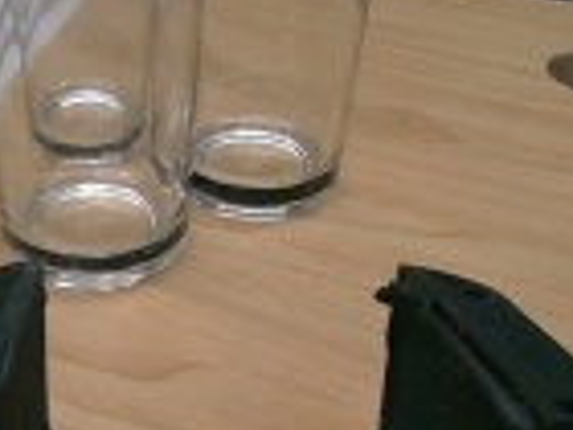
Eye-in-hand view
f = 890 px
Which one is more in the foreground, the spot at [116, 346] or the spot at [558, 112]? spot at [116, 346]
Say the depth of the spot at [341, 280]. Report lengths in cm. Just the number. 27
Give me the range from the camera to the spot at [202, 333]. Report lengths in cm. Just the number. 24
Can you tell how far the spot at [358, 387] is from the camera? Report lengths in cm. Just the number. 23
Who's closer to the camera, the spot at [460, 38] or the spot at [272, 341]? spot at [272, 341]
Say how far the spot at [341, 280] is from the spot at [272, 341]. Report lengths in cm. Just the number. 4
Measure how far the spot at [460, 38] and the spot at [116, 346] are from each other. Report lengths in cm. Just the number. 26
